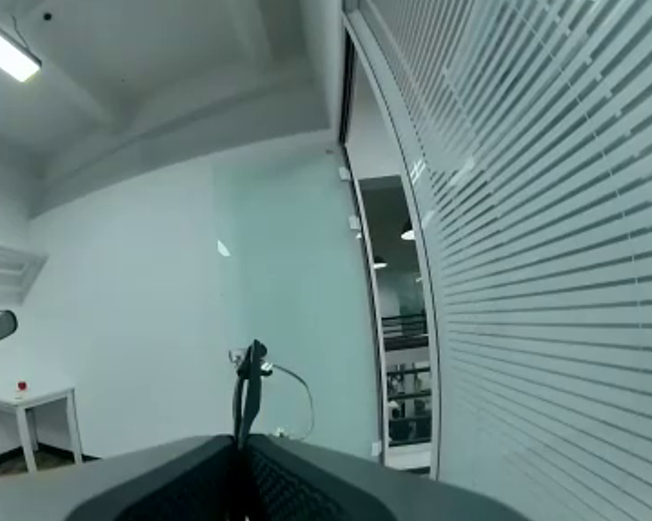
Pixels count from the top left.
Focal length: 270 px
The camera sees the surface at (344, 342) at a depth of 5.3 ft.
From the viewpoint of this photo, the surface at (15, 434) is 3.7 ft away.
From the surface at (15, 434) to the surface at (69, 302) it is 5.0 ft.
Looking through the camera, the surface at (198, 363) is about 5.2 ft away.
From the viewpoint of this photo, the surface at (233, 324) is 5.3 ft away.
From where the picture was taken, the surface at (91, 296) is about 5.3 ft away.
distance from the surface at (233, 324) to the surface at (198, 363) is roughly 1.2 ft
